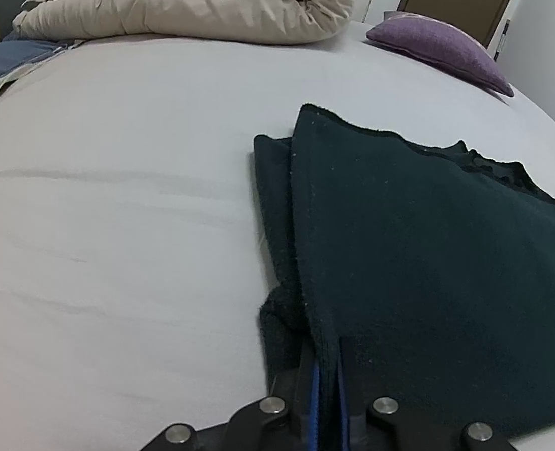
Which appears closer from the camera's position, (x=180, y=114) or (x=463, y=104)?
(x=180, y=114)

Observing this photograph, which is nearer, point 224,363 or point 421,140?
point 224,363

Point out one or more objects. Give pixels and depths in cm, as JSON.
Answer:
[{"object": "bed", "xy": [99, 218], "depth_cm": 17.9}]

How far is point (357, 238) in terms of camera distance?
0.17 m

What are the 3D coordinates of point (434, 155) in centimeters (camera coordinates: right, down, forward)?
(14.6, -7.1, 26.3)

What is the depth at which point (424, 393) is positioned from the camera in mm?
112

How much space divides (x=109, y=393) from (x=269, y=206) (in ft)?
0.45

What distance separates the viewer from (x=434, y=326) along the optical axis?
5.35 inches

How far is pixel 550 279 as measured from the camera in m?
0.16

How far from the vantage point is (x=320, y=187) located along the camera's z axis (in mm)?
197

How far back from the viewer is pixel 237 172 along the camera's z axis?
226 mm

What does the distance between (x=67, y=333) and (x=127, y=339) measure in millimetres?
36

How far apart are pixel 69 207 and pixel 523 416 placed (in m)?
0.31

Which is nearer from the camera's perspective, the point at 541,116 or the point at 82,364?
the point at 82,364

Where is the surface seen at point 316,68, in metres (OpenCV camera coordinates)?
(0.054, -0.255, 0.450)

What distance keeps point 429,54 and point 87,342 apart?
922mm

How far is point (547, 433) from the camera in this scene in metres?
0.10

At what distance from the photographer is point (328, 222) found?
175 millimetres
